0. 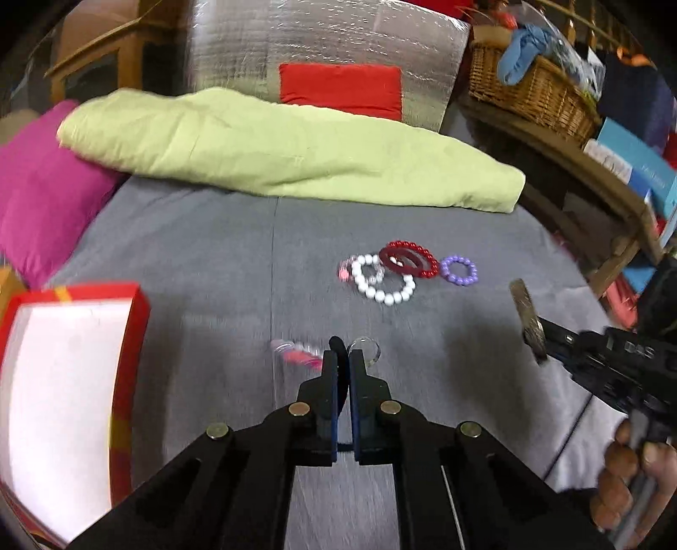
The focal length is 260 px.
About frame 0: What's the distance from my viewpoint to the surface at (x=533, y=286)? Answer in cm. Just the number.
32.1

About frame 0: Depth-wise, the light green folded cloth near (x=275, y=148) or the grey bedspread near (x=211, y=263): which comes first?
grey bedspread

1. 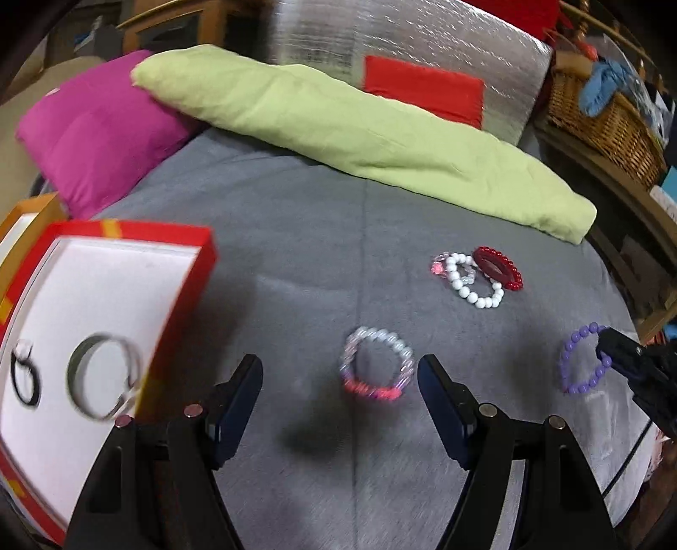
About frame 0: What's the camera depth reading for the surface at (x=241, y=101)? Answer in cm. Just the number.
46.9

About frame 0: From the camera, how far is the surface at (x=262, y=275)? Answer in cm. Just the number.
25.5

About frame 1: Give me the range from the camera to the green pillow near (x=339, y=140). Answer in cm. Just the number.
31.1

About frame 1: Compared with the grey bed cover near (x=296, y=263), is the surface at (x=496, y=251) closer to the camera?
no

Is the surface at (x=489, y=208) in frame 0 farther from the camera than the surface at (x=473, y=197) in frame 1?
yes

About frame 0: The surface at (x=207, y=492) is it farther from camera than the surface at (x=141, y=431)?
no

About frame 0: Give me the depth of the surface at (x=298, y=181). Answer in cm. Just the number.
36.8

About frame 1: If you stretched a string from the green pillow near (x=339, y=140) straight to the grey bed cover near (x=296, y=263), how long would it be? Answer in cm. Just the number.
19.6

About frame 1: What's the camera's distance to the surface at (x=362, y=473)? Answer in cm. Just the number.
11.2

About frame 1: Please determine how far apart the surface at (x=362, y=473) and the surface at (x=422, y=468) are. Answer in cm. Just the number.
3.6

